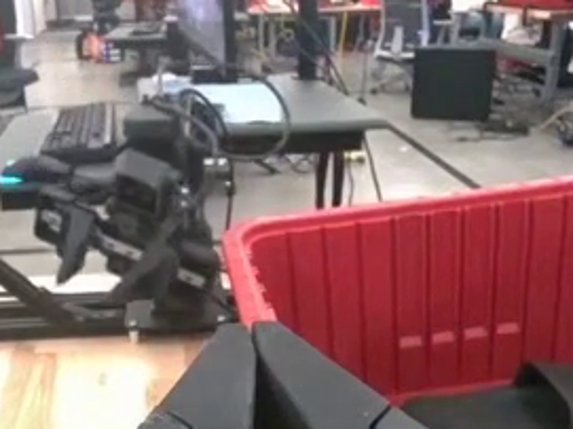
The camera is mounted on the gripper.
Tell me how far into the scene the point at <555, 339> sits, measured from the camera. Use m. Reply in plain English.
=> The estimated depth of the point at <555, 339> from the camera is 0.724 m.
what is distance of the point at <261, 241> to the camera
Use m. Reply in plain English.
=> The point at <261, 241> appears at a camera distance of 0.621 m.
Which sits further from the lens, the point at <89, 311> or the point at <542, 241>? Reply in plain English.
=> As for the point at <542, 241> and the point at <89, 311>, the farther away is the point at <89, 311>.
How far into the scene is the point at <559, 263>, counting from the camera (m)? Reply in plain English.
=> The point at <559, 263> appears at a camera distance of 0.698 m.
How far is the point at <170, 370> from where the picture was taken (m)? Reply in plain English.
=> In camera coordinates, the point at <170, 370> has a depth of 0.760 m.
